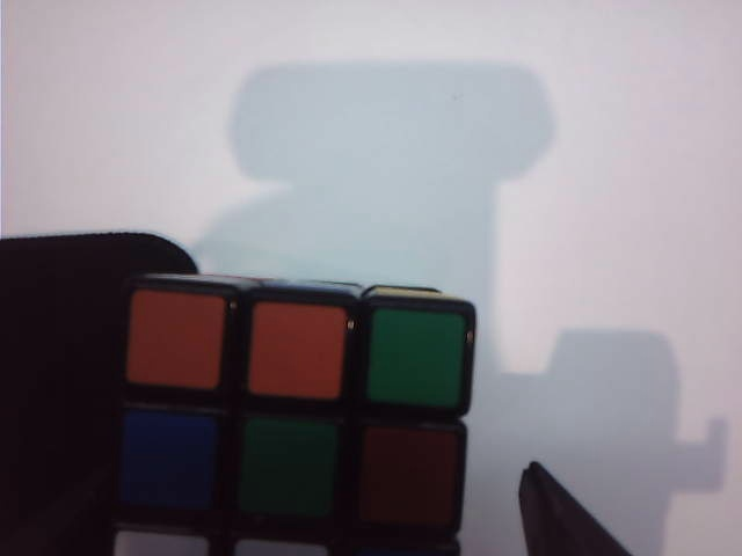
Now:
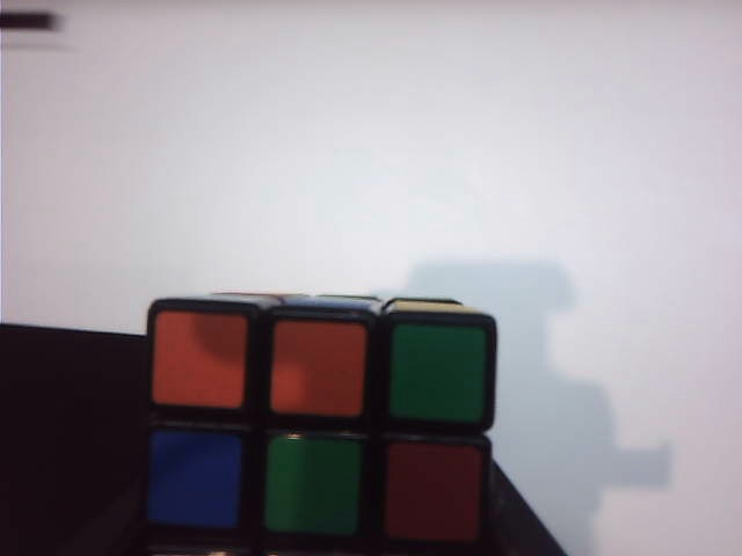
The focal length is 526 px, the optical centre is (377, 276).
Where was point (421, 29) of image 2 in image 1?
out of view
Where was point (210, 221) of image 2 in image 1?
out of view
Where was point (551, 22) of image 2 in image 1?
out of view
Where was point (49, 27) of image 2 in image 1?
out of view
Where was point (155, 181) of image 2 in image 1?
out of view
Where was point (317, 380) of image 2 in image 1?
moved
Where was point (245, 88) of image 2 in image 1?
out of view
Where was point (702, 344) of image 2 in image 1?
out of view
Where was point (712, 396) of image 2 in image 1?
out of view
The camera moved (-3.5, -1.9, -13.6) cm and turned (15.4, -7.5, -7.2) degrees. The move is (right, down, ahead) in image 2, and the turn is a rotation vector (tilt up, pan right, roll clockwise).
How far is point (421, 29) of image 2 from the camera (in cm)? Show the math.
Same point in image 1: out of view, so can't triangulate
Depth ≈ 32.7 cm
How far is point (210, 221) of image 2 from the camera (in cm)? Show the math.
Same point in image 1: out of view, so can't triangulate
Depth ≈ 31.3 cm
